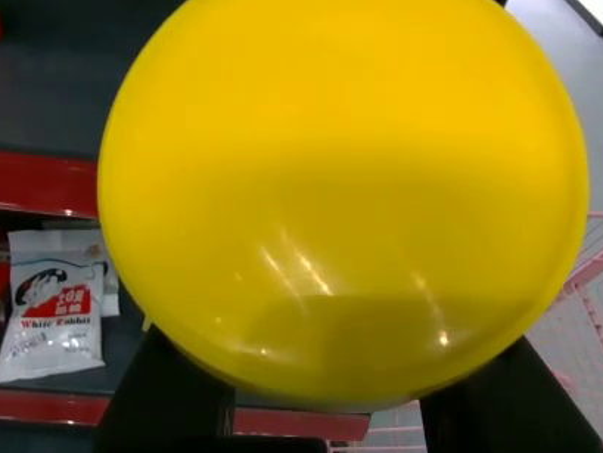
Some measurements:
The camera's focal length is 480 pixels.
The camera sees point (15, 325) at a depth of 64 cm.
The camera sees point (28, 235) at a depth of 70 cm.
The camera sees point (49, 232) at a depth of 71 cm.
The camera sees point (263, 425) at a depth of 67 cm.
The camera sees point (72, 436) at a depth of 95 cm.
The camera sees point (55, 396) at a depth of 62 cm.
